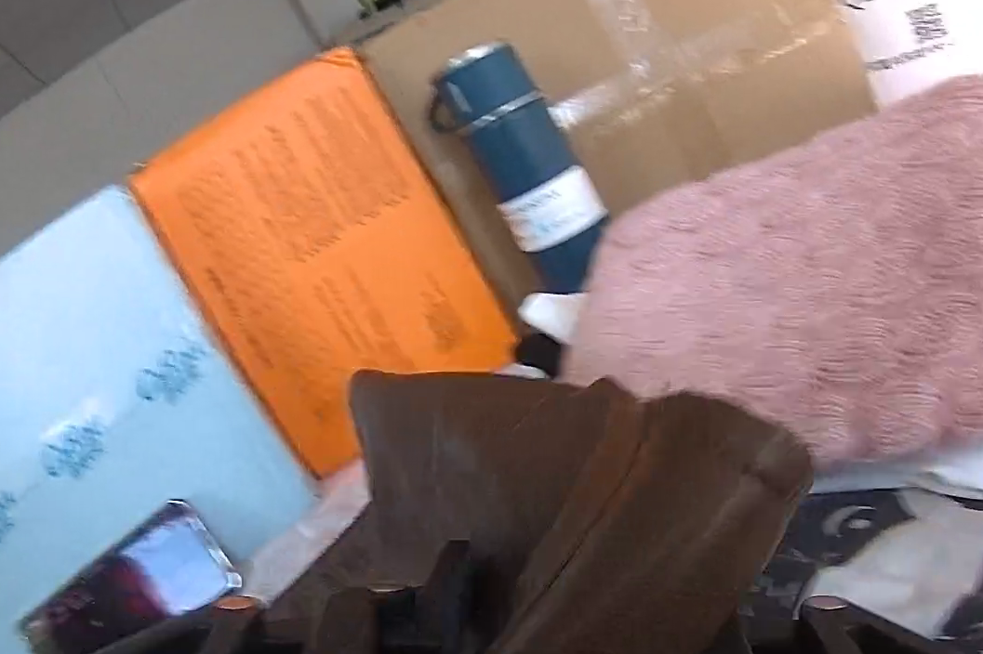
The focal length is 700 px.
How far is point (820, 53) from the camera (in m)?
0.54
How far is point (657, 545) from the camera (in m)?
0.08
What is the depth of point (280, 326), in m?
0.51
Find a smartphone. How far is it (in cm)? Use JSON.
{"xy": [171, 567], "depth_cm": 41.3}
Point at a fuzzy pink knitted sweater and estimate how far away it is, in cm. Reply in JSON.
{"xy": [920, 277], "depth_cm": 18.3}
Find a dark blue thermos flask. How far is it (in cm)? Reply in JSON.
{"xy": [486, 101], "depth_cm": 43.4}
